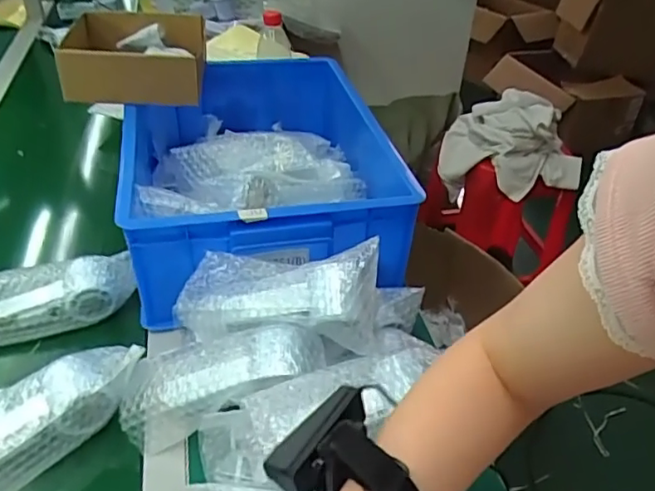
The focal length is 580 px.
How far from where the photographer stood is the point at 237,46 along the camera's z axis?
1.349 meters

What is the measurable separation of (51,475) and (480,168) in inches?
45.63

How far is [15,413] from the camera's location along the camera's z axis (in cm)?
55.6

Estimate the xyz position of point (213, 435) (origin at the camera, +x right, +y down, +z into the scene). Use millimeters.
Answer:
(-105, 176, 542)

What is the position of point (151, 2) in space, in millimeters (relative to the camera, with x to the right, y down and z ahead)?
(-431, -597, 1439)

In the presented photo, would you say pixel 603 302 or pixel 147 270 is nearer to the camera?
pixel 603 302

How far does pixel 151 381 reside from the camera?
0.575m

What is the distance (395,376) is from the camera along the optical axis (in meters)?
0.504

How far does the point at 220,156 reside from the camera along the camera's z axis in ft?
2.696

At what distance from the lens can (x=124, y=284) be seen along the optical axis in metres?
0.715

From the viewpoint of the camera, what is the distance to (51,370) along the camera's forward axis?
589 millimetres

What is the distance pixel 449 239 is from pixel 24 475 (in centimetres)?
109.0

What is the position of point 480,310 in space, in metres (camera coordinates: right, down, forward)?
(0.424, 0.181, 1.599)

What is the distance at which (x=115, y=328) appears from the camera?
75.5cm

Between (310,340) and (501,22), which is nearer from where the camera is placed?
(310,340)

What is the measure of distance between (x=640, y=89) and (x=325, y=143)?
2.040 meters

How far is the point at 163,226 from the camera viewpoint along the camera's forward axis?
0.615 m

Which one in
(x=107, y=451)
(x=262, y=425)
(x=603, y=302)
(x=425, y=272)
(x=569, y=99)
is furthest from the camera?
(x=569, y=99)

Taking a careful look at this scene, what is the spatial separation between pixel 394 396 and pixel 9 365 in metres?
0.492

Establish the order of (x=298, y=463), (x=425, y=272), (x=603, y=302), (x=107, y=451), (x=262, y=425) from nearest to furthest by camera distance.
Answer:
(x=603, y=302) → (x=298, y=463) → (x=262, y=425) → (x=107, y=451) → (x=425, y=272)

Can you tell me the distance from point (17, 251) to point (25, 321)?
34.71 inches

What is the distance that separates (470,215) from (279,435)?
48.88 inches
